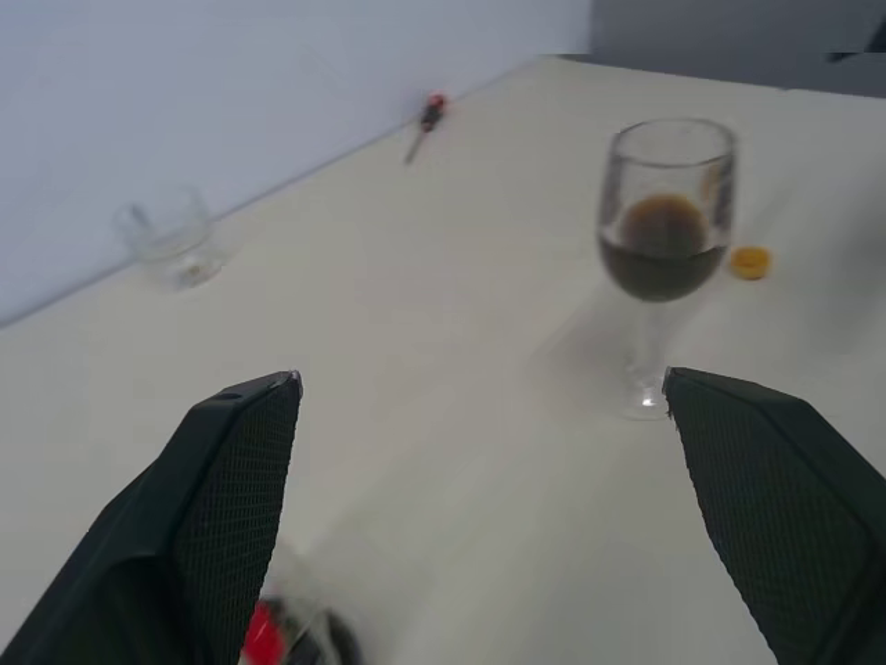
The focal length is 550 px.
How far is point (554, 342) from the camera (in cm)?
40.0
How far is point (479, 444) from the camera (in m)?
0.344
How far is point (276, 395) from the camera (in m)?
0.092
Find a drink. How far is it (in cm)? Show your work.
Position in the image: (659, 259)
Edge pixels: (614, 280), (705, 219)
Span in the image = √((705 − 614)² + (280 − 219)²) = 110 px
True span ≈ 5.5 cm
Distance = focal length × true span ÷ span in the image = 550 × 5.5 ÷ 110 = 27.5 cm
